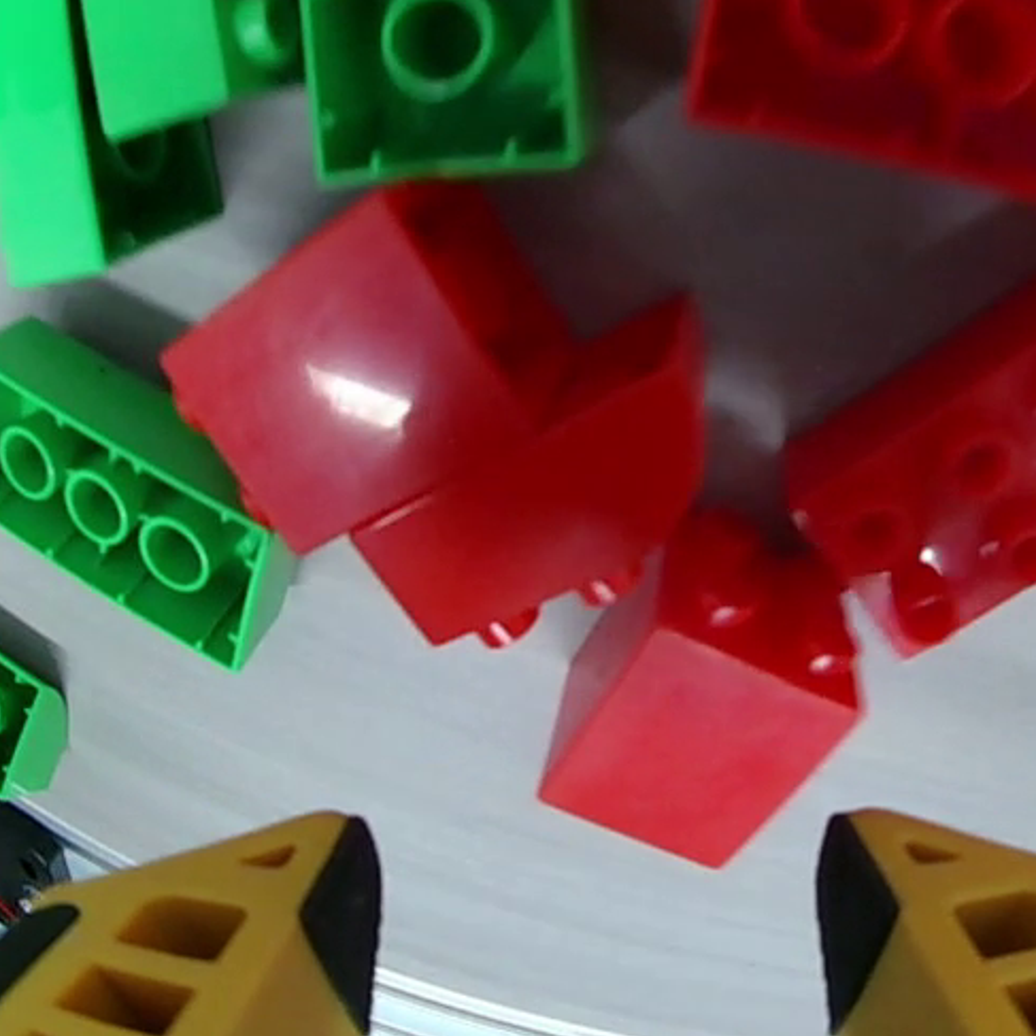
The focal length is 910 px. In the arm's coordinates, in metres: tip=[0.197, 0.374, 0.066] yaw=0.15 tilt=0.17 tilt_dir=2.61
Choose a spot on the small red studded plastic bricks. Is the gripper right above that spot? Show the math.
Small red studded plastic bricks: pixel (696, 705)
Where the gripper would land: (656, 727)
Gap right in the picture: about 0.006 m
Gap up in the picture: about 0.003 m
Picture right, in the arm's axes = (cos(yaw), sin(yaw)) = (cos(0.15), sin(0.15)) = (0.989, 0.149)
Picture up, in the arm's axes = (-sin(yaw), cos(yaw)) = (-0.149, 0.989)
Move = gap right * picture right + gap up * picture up = 0.006 * (0.989, 0.149) + 0.003 * (-0.149, 0.989) = (0.005, 0.004) m
New position = tip + move = (0.197, 0.374) + (0.005, 0.004) = (0.202, 0.378) m
Distance to move = sqrt(0.005^2 + 0.004^2) = 0.006 m
Lined up (within 0.02 m)? 0.006 < 0.02, so yes
